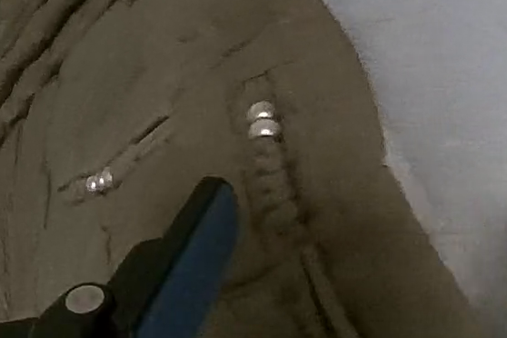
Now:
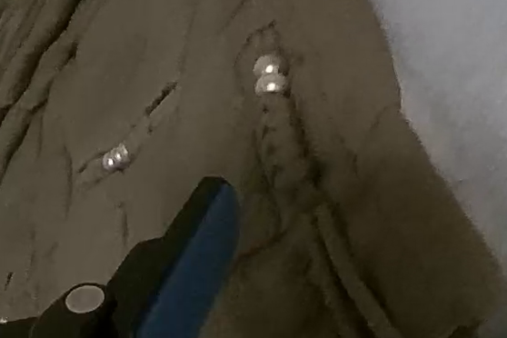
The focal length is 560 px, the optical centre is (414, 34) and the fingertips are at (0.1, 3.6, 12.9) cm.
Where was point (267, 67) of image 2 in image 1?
[261, 113]
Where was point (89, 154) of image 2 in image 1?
[71, 175]
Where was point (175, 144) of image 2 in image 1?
[164, 173]
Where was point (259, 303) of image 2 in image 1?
[246, 328]
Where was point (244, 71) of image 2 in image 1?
[238, 113]
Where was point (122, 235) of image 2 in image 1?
[105, 255]
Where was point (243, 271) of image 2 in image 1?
[230, 298]
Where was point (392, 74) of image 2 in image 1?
[378, 129]
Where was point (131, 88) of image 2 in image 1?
[118, 114]
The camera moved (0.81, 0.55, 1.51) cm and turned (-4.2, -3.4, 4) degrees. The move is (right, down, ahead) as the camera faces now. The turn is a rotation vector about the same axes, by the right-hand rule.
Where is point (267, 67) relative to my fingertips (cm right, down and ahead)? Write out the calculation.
Same point in image 1: (261, 113)
Lens distortion: small
With the camera's turn undone = (261, 113) rotated by (4.2, 3.4, -4) degrees = (302, 80)
Disparity in x = 302 - 267 = 35 px
Pixels from centre = 302 - 414 = -112 px
Depth = (focal length * move right - pixels from centre * move ahead) / disparity = (560 * 0.81 - (-112) * 1.51) / 35 = (453.6 - (-169.12)) / 35 = 622.72 / 35 = 17.8 cm
Right of the camera = (x - centre x) * depth / focal length = (267 - 414) * 17.8 / 560 = -4.7 cm
Down from the camera = (y - centre y) * depth / focal length = (67 - 34) * 17.8 / 560 = 1.0 cm
From the fingertips = (right, down, depth) - fingertips = (-4.7, 1.0, 17.8) - (0.1, 3.6, 12.9) = (-4.8, -2.6, 4.9) cm
Between the fingers? no
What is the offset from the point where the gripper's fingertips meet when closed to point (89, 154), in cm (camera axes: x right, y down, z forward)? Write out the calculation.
Same point in image 1: (71, 175)
Lens distortion: too large to triangulate
Estimated depth ~ 27.4 cm
Right of the camera ~ -18.5 cm
Down from the camera ~ 6.9 cm
From the fingertips = (right, down, depth) - fingertips = (-18.5, 6.9, 27.4) - (0.1, 3.6, 12.9) = (-18.6, 3.3, 14.5) cm
Between the fingers? no
